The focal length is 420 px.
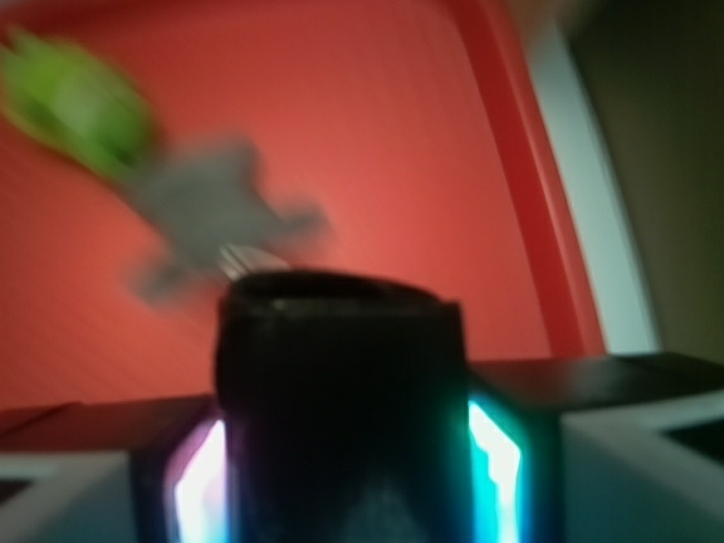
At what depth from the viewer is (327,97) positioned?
178mm

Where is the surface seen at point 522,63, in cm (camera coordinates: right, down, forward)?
(7.1, -9.2, 18.1)

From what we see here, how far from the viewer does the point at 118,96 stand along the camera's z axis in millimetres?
143

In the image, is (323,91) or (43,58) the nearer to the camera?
(43,58)

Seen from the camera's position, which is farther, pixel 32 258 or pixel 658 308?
pixel 658 308

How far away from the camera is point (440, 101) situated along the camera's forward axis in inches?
7.24

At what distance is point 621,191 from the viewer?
194 mm

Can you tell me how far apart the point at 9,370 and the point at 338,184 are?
154 millimetres

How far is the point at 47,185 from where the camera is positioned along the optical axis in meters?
0.160

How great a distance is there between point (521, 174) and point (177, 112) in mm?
148

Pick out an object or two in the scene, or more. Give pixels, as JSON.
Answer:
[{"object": "black box", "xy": [338, 429]}]

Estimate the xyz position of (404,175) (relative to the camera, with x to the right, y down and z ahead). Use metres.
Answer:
(0.018, -0.041, 0.179)

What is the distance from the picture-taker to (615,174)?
19.4 centimetres

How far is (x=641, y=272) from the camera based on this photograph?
7.54 inches

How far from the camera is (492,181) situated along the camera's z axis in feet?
0.601

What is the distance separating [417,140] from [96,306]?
0.150 meters

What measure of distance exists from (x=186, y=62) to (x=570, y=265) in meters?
0.183
